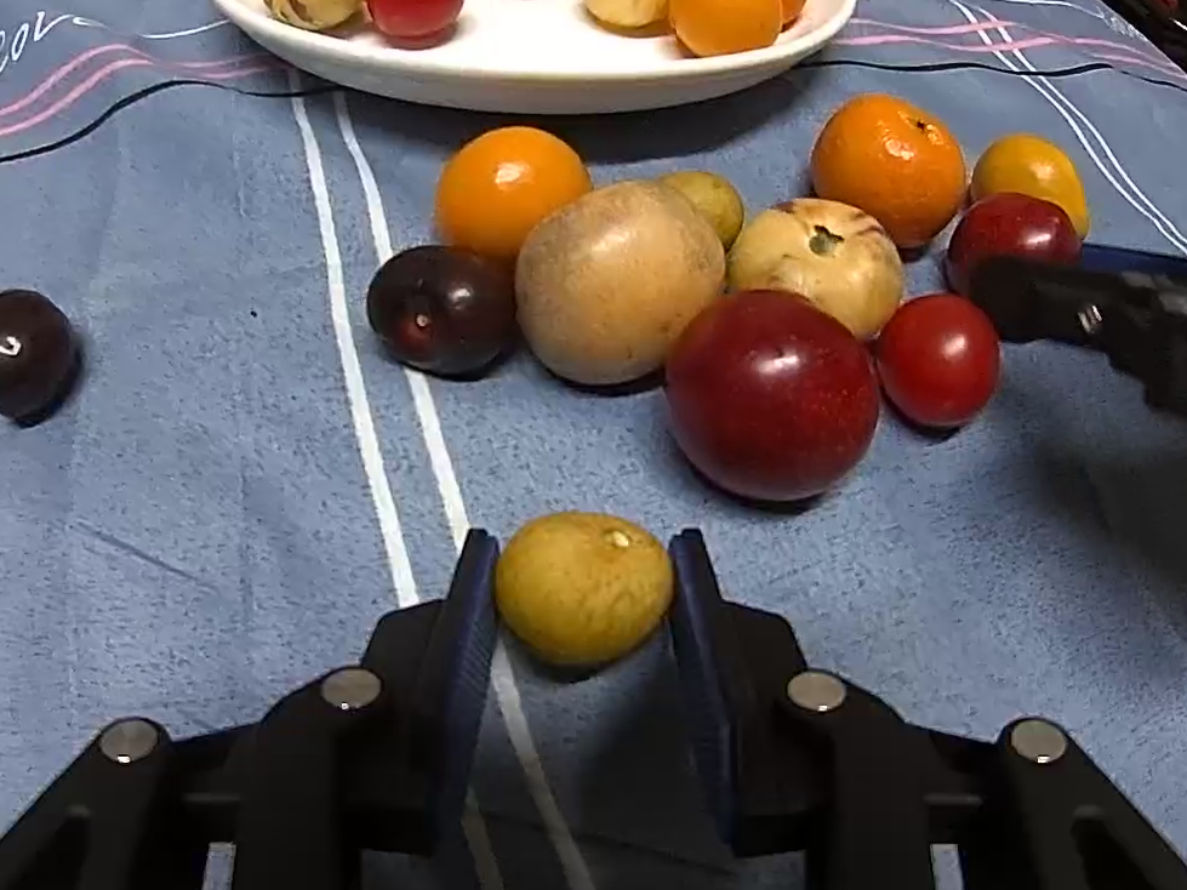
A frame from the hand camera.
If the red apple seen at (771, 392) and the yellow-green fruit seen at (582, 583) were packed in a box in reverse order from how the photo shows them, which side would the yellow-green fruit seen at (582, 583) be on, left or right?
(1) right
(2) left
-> 1
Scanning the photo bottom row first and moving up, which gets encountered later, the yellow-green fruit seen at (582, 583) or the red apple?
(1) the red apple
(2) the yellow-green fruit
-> 1
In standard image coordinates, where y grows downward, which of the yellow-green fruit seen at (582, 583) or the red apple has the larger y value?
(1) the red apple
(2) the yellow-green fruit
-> 2
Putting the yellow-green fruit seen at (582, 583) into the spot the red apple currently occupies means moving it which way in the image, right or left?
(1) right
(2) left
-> 1
